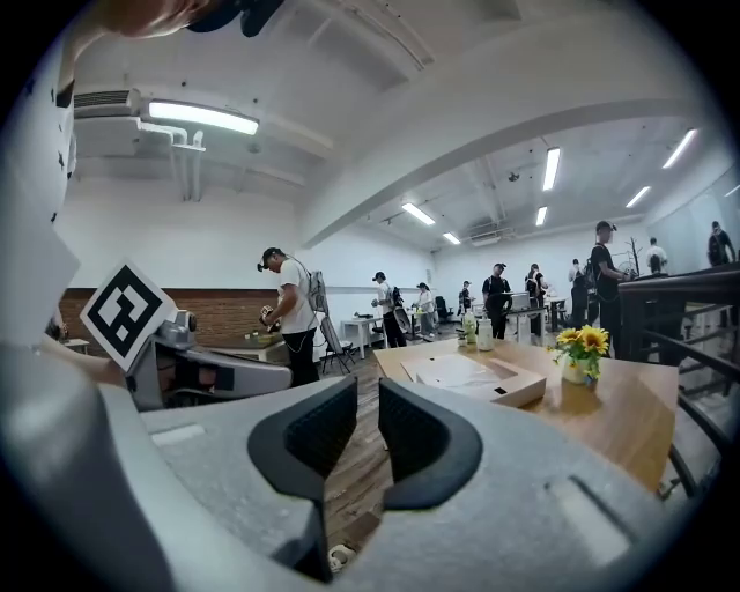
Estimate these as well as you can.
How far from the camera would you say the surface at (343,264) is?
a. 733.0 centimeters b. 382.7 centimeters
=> b
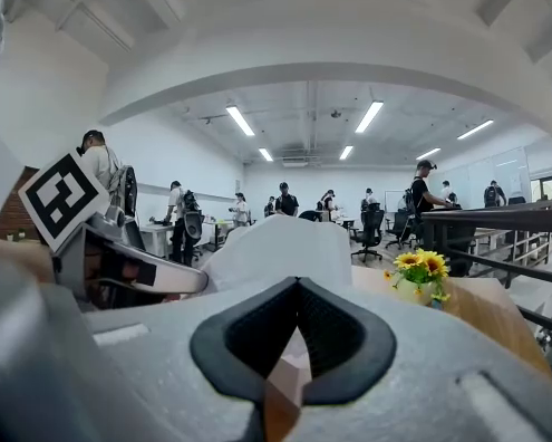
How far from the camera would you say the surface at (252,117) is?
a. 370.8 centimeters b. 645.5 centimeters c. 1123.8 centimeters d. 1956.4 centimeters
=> a
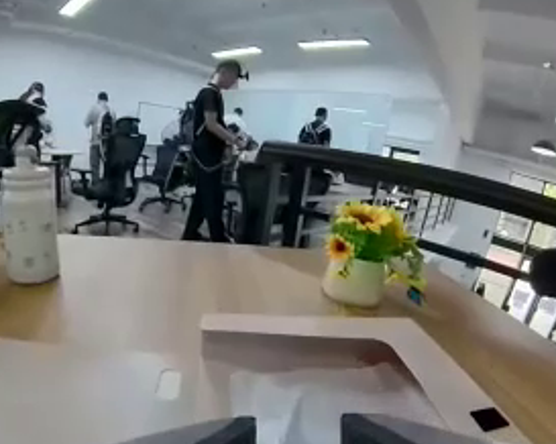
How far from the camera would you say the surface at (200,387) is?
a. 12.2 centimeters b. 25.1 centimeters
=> b
